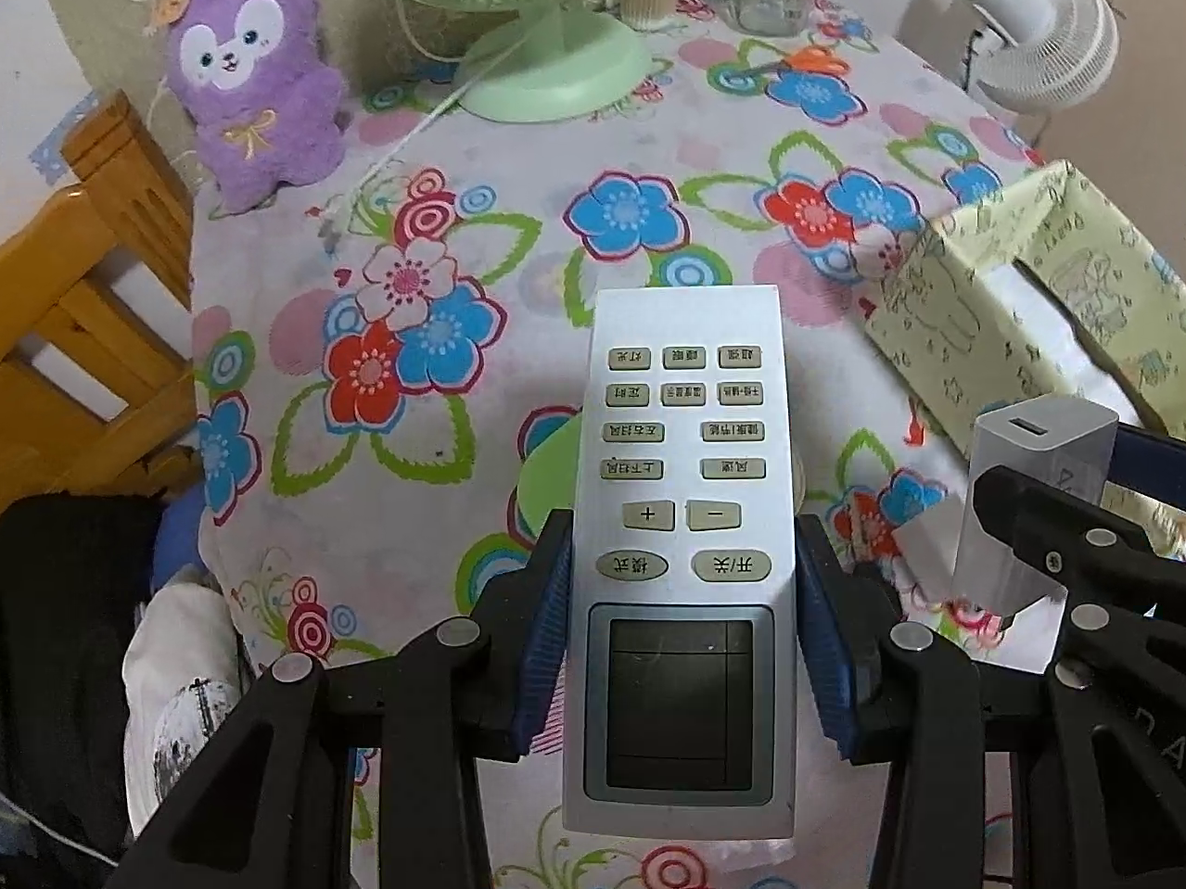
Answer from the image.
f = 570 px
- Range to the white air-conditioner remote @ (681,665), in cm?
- approximately 9.5cm
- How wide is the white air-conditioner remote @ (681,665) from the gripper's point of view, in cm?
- approximately 4.2cm
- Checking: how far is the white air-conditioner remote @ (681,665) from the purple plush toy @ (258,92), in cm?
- approximately 44.8cm
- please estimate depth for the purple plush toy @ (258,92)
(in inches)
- approximately 11.4in
